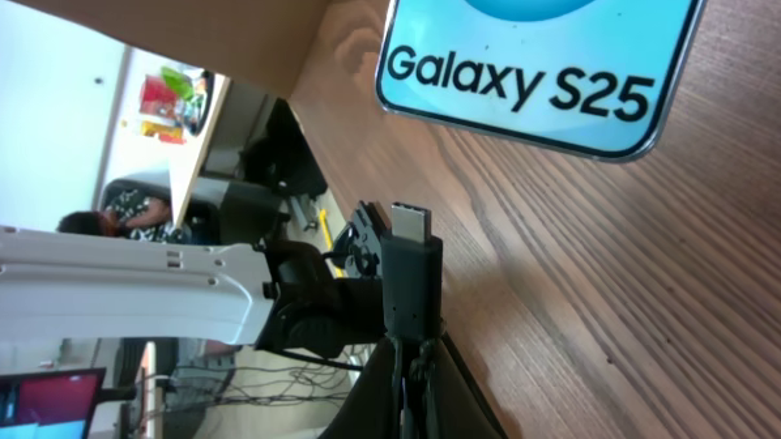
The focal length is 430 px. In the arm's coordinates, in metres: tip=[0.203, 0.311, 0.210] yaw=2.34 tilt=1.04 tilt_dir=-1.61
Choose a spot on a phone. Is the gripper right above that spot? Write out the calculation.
Phone: pixel (534, 54)
Where the gripper would land: (716, 330)
Gap right in the image ≈ 0.032 m (measured parallel to the ground, though from here the point appears left of the landing spot)
Gap up in the image ≈ 0.063 m
Image right, in the arm's axes = (cos(yaw), sin(yaw)) = (cos(2.34), sin(2.34)) = (-0.696, 0.718)
Image up, in the arm's axes = (-sin(yaw), cos(yaw)) = (-0.718, -0.696)
Move = gap right × image right + gap up × image up = 0.032 × (-0.696, 0.718) + 0.063 × (-0.718, -0.696) = (-0.068, -0.021) m
New position = tip + move = (0.203, 0.311) + (-0.068, -0.021) = (0.135, 0.290) m
Distance to move = √((-0.068)² + (-0.021)²) = 0.071 m
Lined up (within 0.02 m)? 0.071 ≥ 0.02, so no
